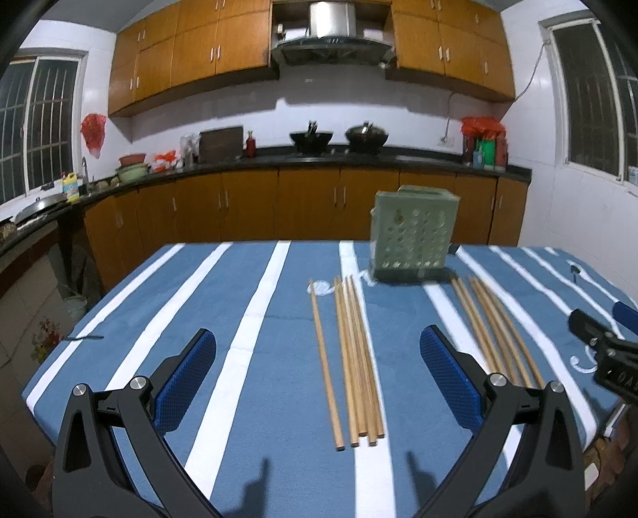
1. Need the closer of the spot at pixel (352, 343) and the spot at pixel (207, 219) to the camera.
The spot at pixel (352, 343).
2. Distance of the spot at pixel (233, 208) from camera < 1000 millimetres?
Nope.
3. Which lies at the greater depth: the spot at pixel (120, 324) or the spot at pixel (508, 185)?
The spot at pixel (508, 185).
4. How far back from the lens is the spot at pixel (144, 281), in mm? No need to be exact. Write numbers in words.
Three hundred eighty-one millimetres.
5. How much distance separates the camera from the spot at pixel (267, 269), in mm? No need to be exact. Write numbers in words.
Four hundred twenty-nine millimetres.
